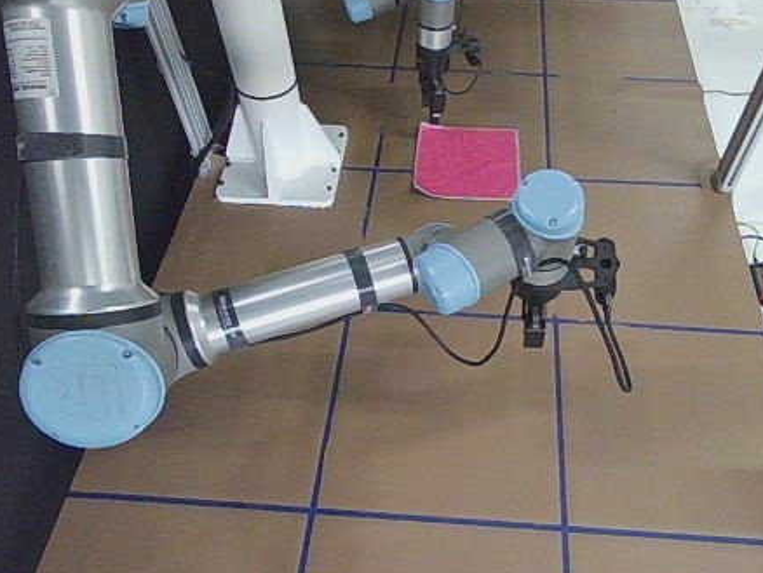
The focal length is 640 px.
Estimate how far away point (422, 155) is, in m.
1.498
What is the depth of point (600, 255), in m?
0.815
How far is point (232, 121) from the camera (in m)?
1.396
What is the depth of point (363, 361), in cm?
118.2
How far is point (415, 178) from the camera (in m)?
1.460
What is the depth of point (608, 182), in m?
1.457
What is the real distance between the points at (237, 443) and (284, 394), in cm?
11.6
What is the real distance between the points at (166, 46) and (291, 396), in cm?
71.3
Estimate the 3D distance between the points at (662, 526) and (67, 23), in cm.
98.9
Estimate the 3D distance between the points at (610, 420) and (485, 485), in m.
0.252
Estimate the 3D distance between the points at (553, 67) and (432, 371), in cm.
100.5
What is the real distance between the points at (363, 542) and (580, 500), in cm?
35.1
